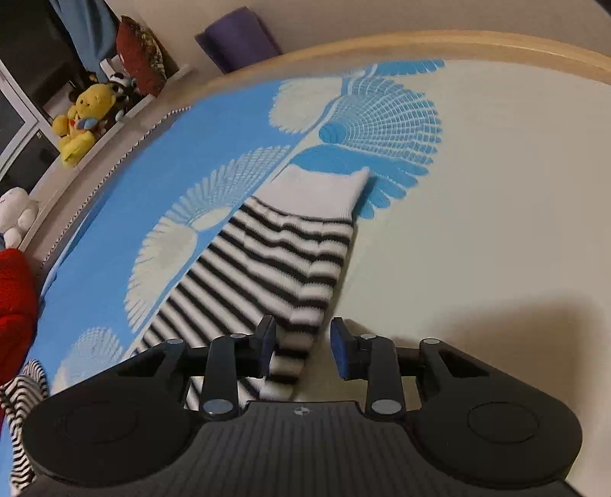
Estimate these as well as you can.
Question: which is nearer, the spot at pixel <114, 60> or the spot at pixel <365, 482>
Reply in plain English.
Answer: It's the spot at pixel <365, 482>.

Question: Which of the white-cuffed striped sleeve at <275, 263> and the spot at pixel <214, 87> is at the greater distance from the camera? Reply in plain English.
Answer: The spot at pixel <214, 87> is further.

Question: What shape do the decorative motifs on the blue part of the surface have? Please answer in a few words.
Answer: Fan-like, resembling seashells

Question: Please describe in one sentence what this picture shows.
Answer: The picture shows a black robotic gripper facing a black-and-white striped piece of fabric that lies on a pale and blue patterned surface, with yellow plush toys and other items in the background.

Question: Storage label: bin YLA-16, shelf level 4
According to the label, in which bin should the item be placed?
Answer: The item should be placed in bin YLA-16.

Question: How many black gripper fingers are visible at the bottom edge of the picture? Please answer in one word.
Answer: Two

